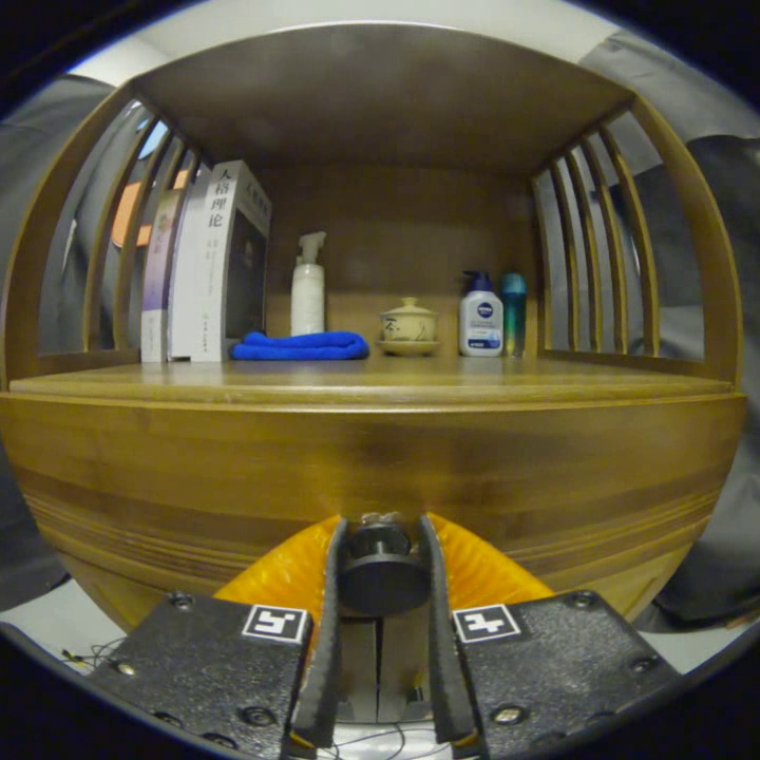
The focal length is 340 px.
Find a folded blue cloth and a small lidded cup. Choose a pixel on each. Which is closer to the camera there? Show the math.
Folded blue cloth: at (301, 345), depth ≈ 33.5 cm
Small lidded cup: at (409, 322), depth ≈ 41.0 cm
Depths: 33.5 < 41.0
Closer to the camera: folded blue cloth
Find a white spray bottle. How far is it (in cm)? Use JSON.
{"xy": [307, 290], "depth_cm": 42.1}
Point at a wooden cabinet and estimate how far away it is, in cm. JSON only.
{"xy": [369, 475], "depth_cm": 13.3}
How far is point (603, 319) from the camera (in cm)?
34.4
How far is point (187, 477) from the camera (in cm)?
12.9
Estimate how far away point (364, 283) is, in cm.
47.1
